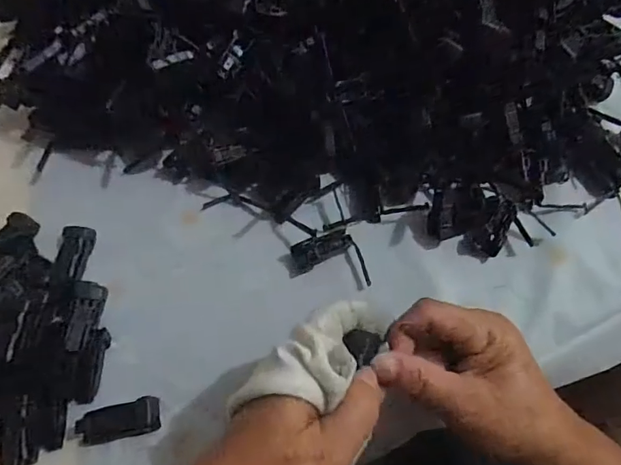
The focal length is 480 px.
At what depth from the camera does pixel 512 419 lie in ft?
0.790

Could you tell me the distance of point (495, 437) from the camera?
243mm

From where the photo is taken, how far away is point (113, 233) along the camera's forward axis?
0.396m

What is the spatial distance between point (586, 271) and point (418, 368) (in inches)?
7.34

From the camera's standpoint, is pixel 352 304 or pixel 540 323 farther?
pixel 540 323

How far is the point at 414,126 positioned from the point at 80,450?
32.8cm

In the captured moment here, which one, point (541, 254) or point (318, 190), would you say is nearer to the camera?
point (541, 254)

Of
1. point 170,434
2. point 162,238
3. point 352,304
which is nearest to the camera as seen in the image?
point 352,304

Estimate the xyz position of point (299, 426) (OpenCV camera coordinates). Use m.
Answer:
(-0.005, 0.088, 0.215)

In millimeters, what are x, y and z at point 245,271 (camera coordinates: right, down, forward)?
(-49, 30, 370)

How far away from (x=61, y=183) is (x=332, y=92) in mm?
245

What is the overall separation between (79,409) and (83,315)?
6.2 centimetres

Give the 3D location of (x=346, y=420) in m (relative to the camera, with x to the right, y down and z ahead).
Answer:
(0.017, 0.088, 0.221)

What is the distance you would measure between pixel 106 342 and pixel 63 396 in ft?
0.136

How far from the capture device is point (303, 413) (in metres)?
0.219

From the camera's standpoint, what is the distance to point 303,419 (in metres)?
0.217

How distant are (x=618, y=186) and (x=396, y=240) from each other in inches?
7.54

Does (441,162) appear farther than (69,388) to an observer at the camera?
Yes

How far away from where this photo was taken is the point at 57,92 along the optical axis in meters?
0.426

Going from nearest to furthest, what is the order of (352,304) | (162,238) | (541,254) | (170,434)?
(352,304)
(170,434)
(541,254)
(162,238)

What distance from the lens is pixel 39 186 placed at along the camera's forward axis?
1.386 ft

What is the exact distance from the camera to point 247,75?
0.385m

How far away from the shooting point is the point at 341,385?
0.223 meters
